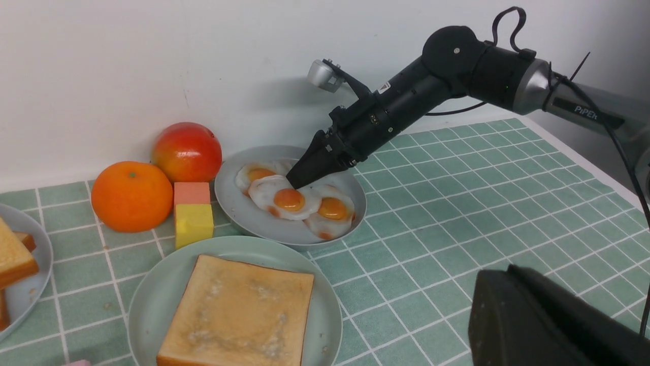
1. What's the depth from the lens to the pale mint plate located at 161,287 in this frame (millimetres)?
Approx. 437 millimetres.
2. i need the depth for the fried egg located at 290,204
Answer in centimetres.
Approx. 55.5 centimetres.
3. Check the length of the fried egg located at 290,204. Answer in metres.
Approx. 0.089 metres.
